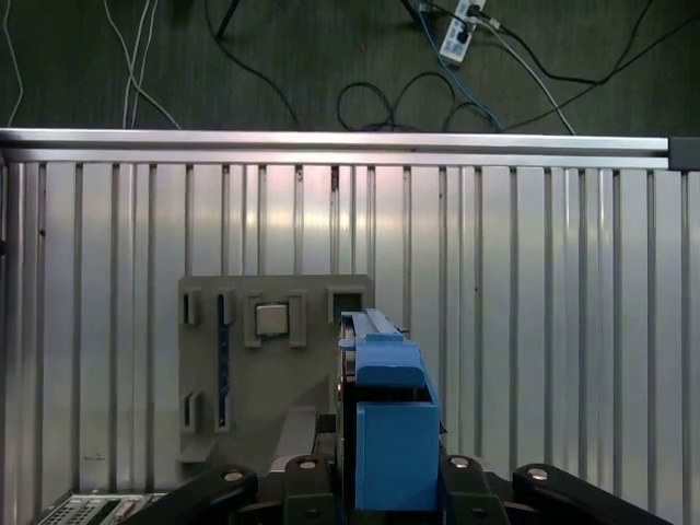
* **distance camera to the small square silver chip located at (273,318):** 45.5 cm
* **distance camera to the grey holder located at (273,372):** 46.5 cm
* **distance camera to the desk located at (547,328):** 48.4 cm
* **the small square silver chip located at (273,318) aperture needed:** 3.3 cm
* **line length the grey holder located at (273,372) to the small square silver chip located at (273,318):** 6.0 cm
